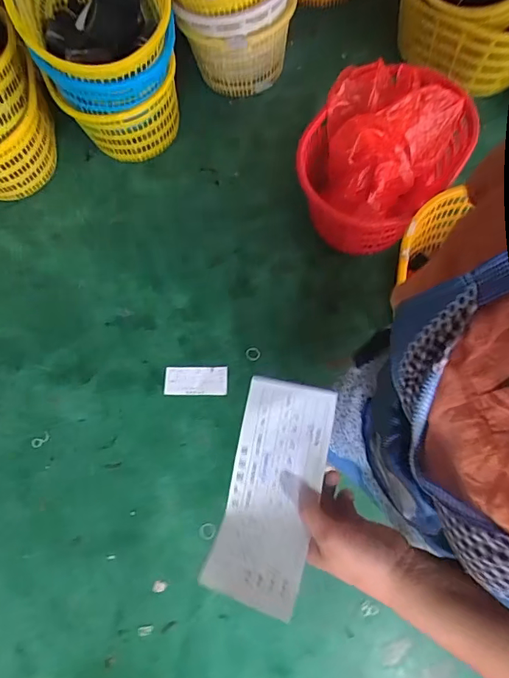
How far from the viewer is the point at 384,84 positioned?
4.736 feet

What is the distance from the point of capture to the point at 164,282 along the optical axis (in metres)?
1.609

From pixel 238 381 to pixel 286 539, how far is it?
3.444ft

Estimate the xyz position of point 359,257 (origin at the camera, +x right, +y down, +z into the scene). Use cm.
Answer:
(38.1, -29.5, 159.6)

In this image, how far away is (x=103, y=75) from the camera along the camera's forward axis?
1.312 meters

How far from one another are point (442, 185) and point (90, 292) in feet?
4.197

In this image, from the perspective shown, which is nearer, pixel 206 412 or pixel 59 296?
pixel 206 412

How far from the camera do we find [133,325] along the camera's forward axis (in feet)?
5.144

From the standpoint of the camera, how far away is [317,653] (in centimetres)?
120.5

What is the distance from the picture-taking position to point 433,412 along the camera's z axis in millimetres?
301

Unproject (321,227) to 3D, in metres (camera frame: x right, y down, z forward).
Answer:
(0.237, -0.397, 1.565)

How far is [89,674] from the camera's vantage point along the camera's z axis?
4.009ft

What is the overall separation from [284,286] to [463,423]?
1.295 m

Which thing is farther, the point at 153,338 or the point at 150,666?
the point at 153,338

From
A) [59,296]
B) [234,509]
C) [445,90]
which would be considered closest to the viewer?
[234,509]

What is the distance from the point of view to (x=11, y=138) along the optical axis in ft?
5.006

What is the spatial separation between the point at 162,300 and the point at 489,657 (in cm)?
140.6

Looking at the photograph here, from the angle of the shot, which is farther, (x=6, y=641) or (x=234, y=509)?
(x=6, y=641)

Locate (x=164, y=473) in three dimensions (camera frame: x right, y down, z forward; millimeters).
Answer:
(-287, 431, 1405)

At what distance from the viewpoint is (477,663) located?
34.3 cm

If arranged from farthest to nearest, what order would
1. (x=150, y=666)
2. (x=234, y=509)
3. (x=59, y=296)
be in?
(x=59, y=296) > (x=150, y=666) > (x=234, y=509)

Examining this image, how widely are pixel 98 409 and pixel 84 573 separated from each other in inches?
19.15

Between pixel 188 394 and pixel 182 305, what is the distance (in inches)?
12.82
